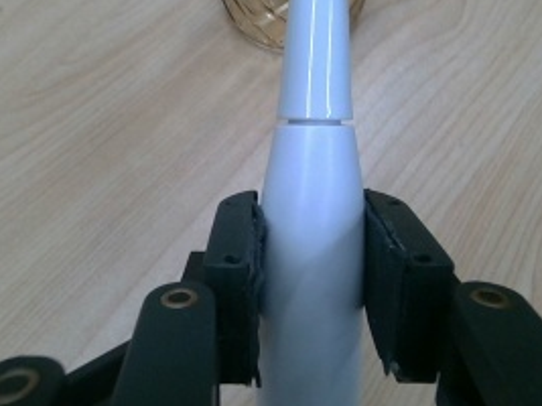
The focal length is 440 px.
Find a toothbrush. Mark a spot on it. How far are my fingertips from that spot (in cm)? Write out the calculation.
Where the fingertips would meet: at (304, 228), depth ≈ 11.2 cm
Toothbrush: at (307, 400), depth ≈ 9.5 cm
Ahead = object depth - fingertip depth = 9.5 - 11.2 = -1.7 cm
Right of the fingertips ≈ -0.1 cm
Down from the fingertips ≈ 3.6 cm
Distance = sqrt(ahead^2 + right^2 + down^2) = sqrt((-1.7)^2 + (-0.1)^2 + 3.6^2) = 4.0 cm
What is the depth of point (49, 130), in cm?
20.0
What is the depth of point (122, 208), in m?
0.189
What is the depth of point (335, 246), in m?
0.090
